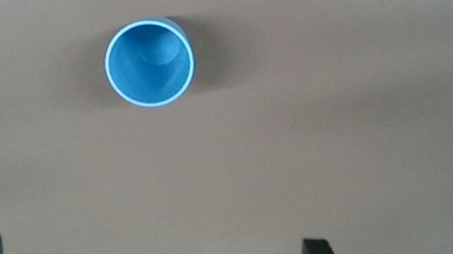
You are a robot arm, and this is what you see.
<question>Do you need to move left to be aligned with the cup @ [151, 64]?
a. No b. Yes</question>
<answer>b.</answer>
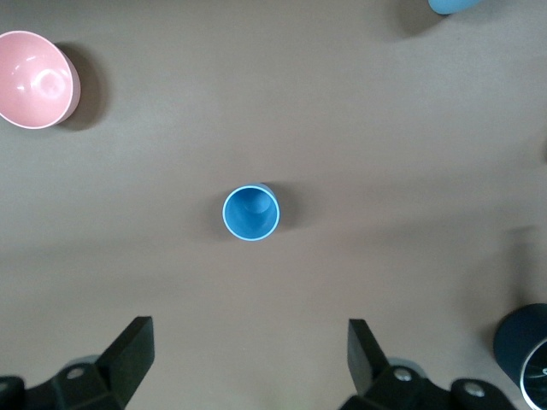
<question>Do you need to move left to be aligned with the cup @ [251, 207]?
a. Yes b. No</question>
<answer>a.</answer>
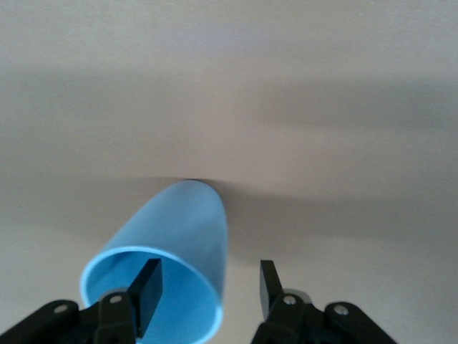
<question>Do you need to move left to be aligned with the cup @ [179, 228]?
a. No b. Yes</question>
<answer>b.</answer>
